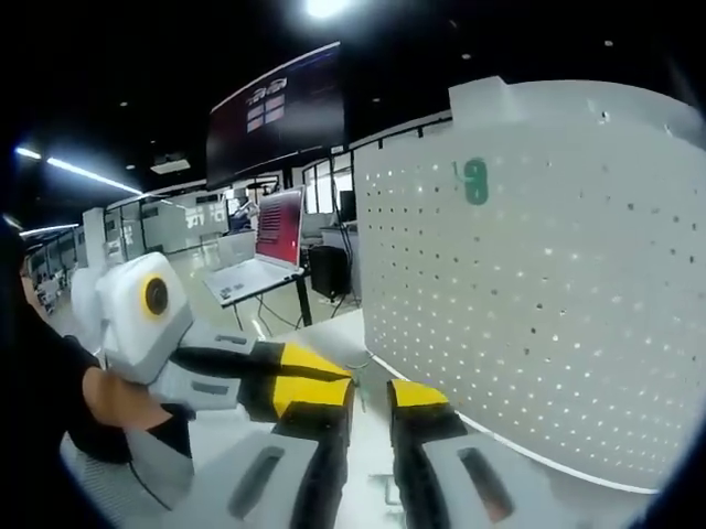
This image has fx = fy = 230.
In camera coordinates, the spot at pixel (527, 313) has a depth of 18.4 cm.
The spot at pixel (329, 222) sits 347.9 cm from the camera.
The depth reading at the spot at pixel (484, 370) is 23.5 cm.
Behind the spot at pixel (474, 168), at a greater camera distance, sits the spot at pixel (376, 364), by 22.3 cm.
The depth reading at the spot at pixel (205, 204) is 459.3 cm.
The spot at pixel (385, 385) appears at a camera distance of 36.5 cm.
